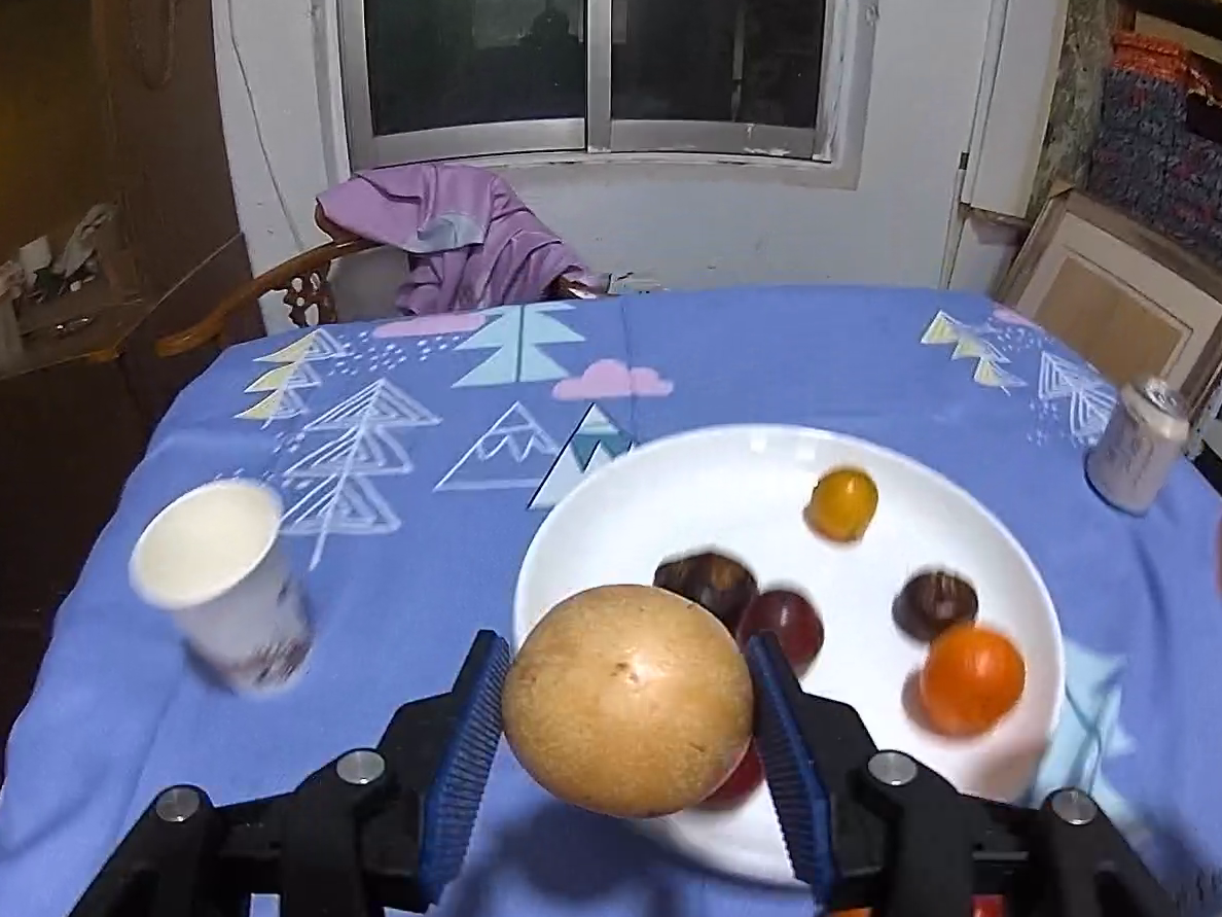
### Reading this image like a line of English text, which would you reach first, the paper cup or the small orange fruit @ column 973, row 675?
The paper cup.

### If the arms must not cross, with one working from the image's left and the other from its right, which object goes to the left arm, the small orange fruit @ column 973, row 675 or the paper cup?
The paper cup.

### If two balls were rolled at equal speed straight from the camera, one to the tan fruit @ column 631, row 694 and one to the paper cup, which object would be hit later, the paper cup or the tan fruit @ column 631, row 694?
The paper cup.

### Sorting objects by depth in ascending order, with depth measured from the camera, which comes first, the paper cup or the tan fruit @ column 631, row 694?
The tan fruit.

